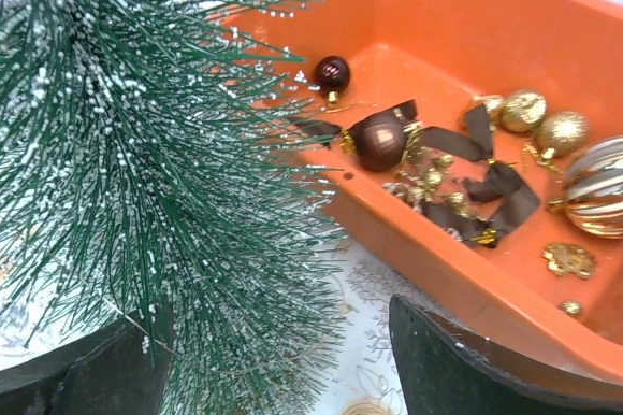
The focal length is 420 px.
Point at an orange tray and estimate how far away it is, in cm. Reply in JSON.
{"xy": [431, 47], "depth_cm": 43.1}
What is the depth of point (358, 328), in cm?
30.8
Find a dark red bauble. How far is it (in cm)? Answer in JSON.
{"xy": [333, 72], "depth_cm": 40.3}
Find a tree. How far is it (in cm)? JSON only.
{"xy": [120, 173], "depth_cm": 11.8}
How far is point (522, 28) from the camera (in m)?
0.365
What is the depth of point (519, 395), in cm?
6.8
